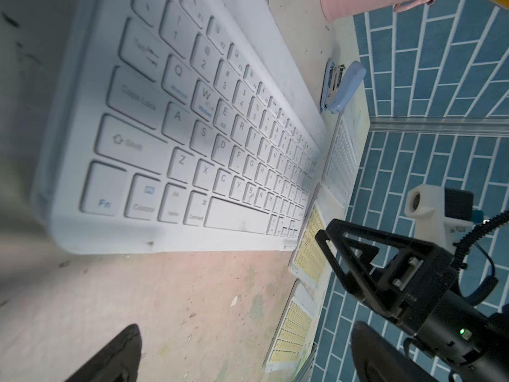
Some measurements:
> Tell me the width of the pale blue stapler at (342, 87) in the real world. In centimetres, please.
Probably around 4.3 cm.
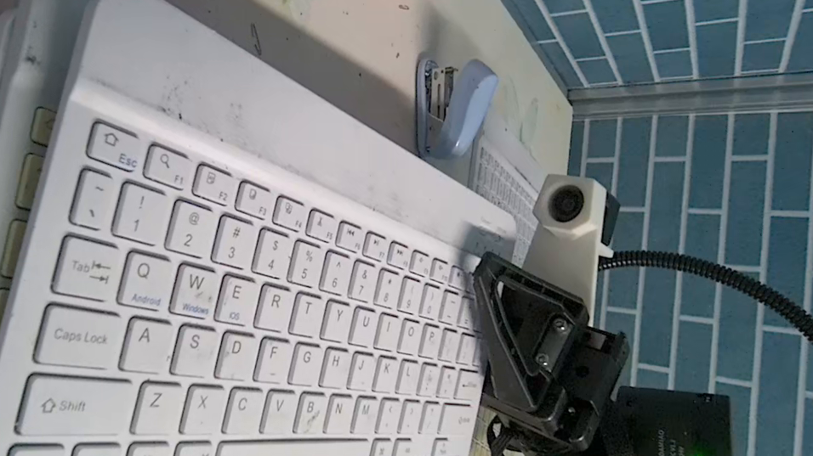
> Tell me the width of the stapler at (468, 112) in the real world. In centimetres, please.
Probably around 4.5 cm.
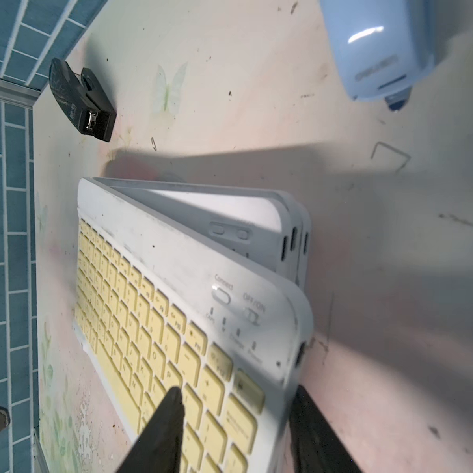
> Tell me the width of the black stapler at (82, 101) in the real world. In centimetres, please.
Probably around 4.6 cm.
